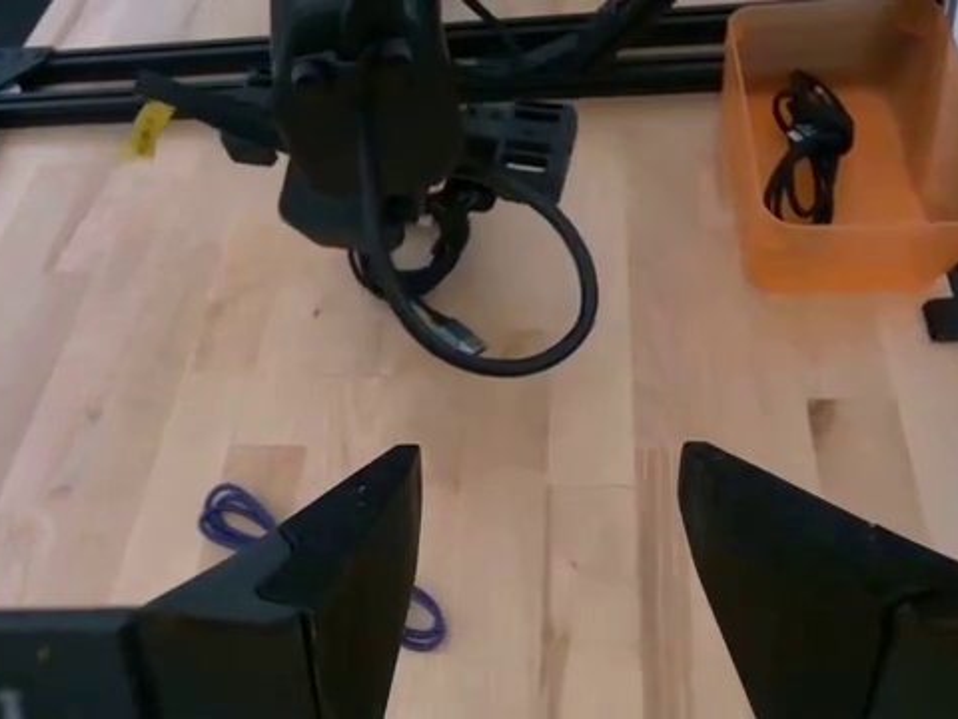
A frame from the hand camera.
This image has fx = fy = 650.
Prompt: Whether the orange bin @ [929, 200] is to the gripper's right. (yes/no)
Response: Yes

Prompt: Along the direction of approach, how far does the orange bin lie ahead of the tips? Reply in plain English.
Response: 31.1 cm.

